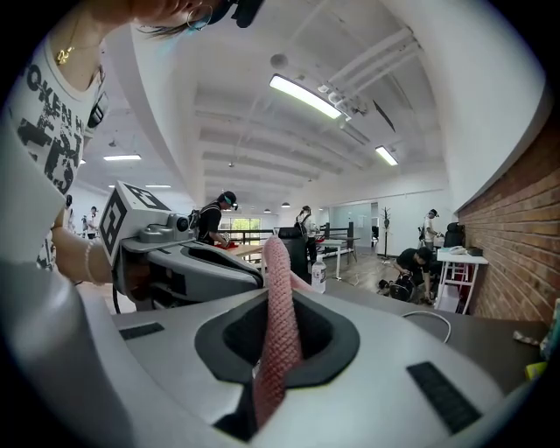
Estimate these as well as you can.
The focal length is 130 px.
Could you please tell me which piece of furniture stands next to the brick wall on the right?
A white table
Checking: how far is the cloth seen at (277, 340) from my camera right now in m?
0.06
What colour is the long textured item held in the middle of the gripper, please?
The long textured item is pink.
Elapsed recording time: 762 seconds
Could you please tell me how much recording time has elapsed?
762 seconds
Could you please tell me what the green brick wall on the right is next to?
The brick wall is actually reddish-brown, not green, and a white table stands next to it.
